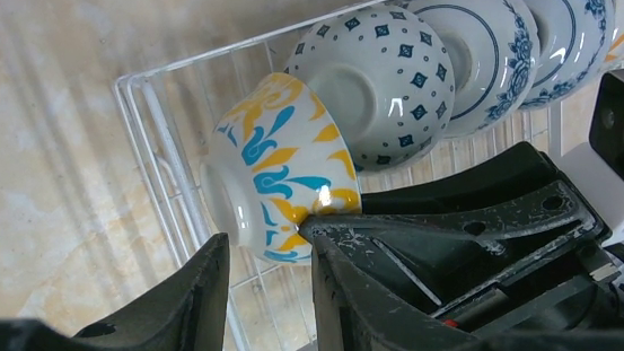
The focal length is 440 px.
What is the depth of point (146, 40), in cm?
31.4
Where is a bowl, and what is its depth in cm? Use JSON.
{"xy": [377, 66], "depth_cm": 24.8}
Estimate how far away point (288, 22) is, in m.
0.355
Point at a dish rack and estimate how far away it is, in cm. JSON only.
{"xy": [174, 103], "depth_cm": 33.2}
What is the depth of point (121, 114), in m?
0.319
